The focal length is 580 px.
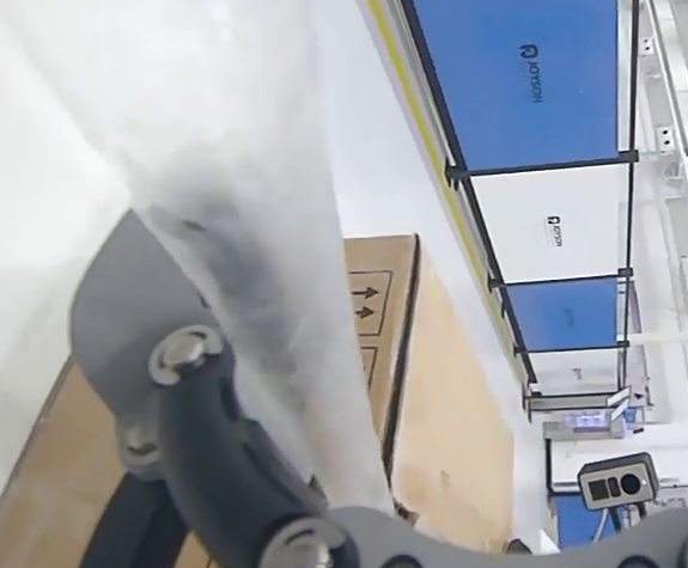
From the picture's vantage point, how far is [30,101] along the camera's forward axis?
0.30 m

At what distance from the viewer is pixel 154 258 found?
0.326ft

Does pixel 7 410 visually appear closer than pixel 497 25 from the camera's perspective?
Yes

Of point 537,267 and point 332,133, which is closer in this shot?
point 332,133

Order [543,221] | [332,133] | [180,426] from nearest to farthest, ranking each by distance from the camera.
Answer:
1. [180,426]
2. [332,133]
3. [543,221]

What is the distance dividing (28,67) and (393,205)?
242.5cm

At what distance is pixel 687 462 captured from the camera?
5.62 meters

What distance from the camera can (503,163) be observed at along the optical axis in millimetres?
3333

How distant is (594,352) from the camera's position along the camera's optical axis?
5.49 meters

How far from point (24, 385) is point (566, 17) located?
264.4 centimetres

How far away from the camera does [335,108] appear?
2099 mm

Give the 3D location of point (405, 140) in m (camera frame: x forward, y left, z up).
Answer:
(2.818, -0.284, 0.702)

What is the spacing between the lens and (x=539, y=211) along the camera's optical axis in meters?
3.68

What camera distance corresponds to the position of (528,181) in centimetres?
343.5

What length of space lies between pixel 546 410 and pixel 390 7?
4.98 m

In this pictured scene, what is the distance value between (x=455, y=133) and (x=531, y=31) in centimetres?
83.4

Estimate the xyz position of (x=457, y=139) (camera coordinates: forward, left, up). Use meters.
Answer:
(3.235, -0.632, 0.828)

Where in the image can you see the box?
[445,389]
